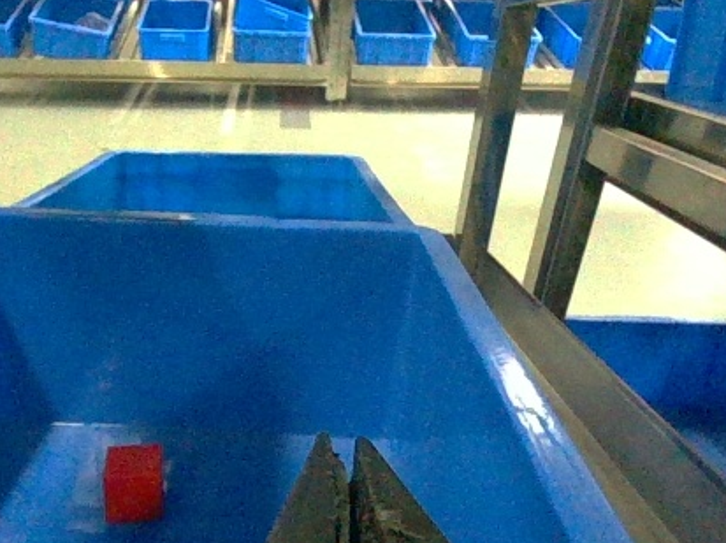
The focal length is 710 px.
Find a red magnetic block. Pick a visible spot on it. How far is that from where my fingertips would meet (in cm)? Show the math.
Where the fingertips would meet: pixel (340, 463), depth ≈ 10.1 cm
Red magnetic block: pixel (132, 470), depth ≈ 44.6 cm
Ahead = object depth − fingertip depth = 44.6 − 10.1 = 34.5 cm
Right of the fingertips ≈ -10.1 cm
Down from the fingertips ≈ 8.2 cm
Total distance = √(ahead² + right² + down²) = √(34.5² + (-10.1)² + 8.2²) = 36.9 cm
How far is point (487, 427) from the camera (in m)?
0.290
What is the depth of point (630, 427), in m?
0.545
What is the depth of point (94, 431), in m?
0.543
